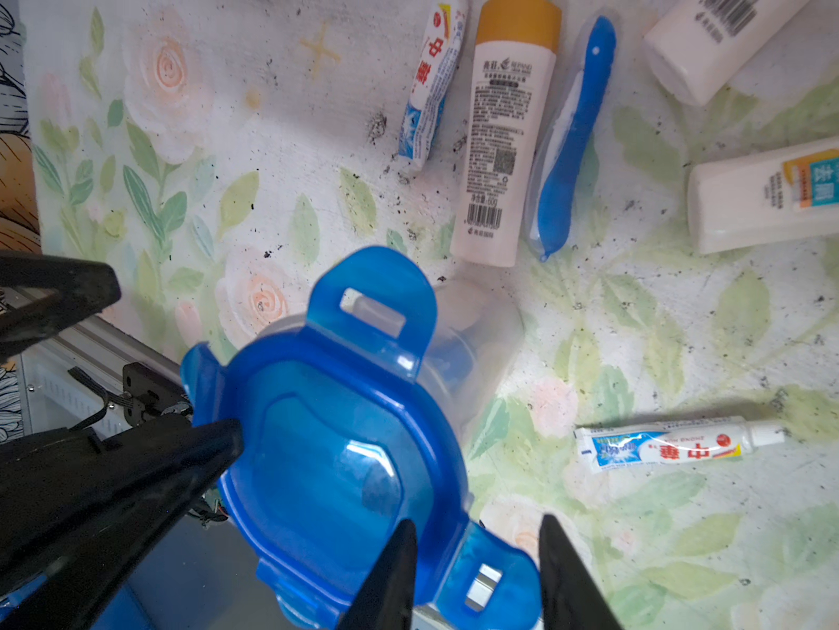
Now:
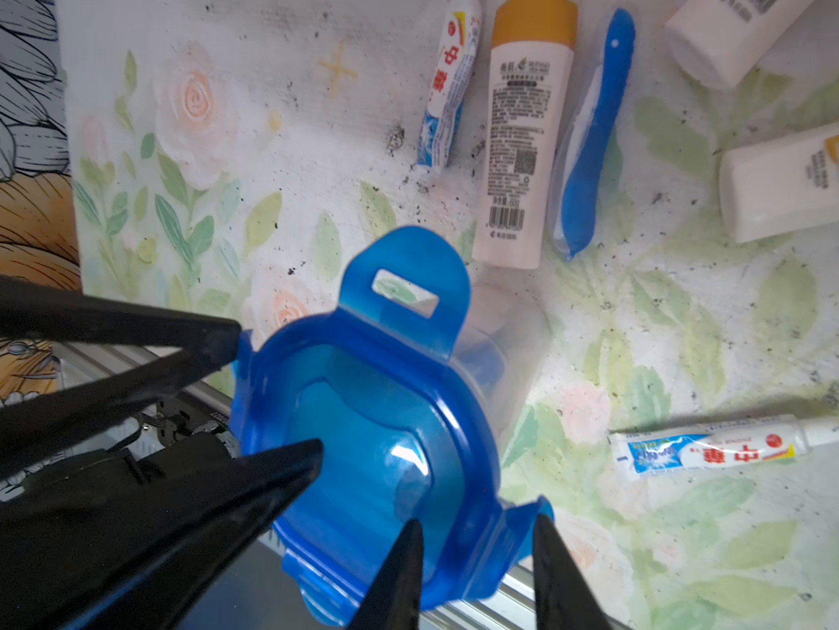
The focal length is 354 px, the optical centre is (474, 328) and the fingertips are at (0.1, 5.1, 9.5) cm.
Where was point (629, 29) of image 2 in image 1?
[610, 37]
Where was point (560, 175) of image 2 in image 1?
[538, 176]
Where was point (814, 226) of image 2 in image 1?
[770, 242]
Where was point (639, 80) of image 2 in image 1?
[618, 88]
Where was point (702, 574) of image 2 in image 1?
[655, 560]
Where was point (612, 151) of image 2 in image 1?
[589, 156]
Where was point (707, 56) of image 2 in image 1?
[680, 73]
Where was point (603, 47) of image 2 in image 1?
[585, 53]
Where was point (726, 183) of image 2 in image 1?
[692, 196]
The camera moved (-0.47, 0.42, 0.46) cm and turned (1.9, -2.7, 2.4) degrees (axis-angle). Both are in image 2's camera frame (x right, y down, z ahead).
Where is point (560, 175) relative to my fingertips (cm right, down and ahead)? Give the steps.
Same point in image 1: (538, 176)
Lens distortion: small, but non-square pixels can throw off triangulation
Depth ~ 18.4 cm
Right of the camera ~ 4.5 cm
Down from the camera ~ -7.4 cm
Offset = (right, down, depth) - fingertips = (4.5, -7.4, 18.4) - (0.1, 5.1, 9.5) = (4.4, -12.5, 8.9) cm
Is that point where the fingertips would close? no
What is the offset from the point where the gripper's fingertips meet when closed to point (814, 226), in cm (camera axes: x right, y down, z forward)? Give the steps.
Same point in image 1: (770, 242)
Lens distortion: small
With the camera's turn undone = (770, 242) rotated by (-1.9, 2.7, -2.4) degrees = (793, 238)
Parallax in x = 793 - 814 = -21 px
Pixels from centre = 793 - 474 = 319 px
Depth = (focal length * move right - pixels from centre * move ahead) / parallax = (354 * (-0.47) - 319 * 0.46) / (-21) = (-166.38 - 146.74) / (-21) = -313.12 / (-21) = 14.9 cm
Right of the camera ~ 14.3 cm
Down from the camera ~ -4.0 cm
Offset = (right, down, depth) - fingertips = (14.3, -4.0, 14.9) - (0.1, 5.1, 9.5) = (14.2, -9.1, 5.4) cm
Is that point where the fingertips would close? no
